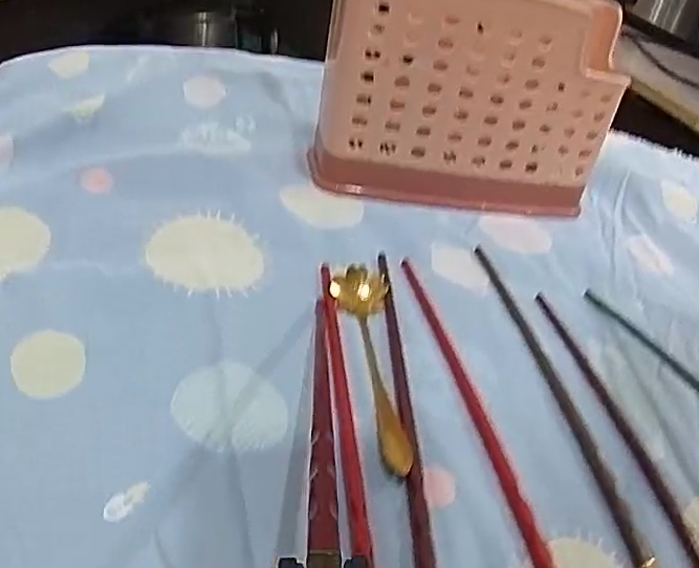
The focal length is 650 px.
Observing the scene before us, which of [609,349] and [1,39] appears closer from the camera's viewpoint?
[609,349]

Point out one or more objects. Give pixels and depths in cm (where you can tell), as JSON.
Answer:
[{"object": "gold flower-bowled spoon", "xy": [380, 378], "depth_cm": 28.6}, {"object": "plum-coloured chopstick", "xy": [667, 498], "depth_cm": 26.3}, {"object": "dark maroon chopstick", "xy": [322, 450]}, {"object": "dark brown chopstick", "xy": [412, 450], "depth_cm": 25.6}, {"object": "pink perforated plastic utensil basket", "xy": [463, 89], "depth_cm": 36.5}]

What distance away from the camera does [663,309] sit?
37.3cm

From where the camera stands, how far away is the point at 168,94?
17.23 inches

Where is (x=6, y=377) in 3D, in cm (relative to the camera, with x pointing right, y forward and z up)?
(-14.5, 24.4, -3.5)

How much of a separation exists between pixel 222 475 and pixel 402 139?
0.232 meters

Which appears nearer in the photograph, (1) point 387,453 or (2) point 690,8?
(1) point 387,453

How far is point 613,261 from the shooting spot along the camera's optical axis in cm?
40.1

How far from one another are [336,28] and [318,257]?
5.40 inches

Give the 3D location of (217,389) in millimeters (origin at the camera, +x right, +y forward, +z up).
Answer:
(-55, 264, -43)

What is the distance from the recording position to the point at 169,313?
11.44 inches

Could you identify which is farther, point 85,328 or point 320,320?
point 320,320

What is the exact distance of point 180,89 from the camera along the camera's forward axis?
444mm

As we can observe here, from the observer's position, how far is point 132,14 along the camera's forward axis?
844 mm

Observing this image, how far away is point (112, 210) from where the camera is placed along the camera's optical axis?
1.116ft

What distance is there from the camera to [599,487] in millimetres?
263

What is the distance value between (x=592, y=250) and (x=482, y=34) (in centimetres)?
15.8

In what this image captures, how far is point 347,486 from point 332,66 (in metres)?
0.244
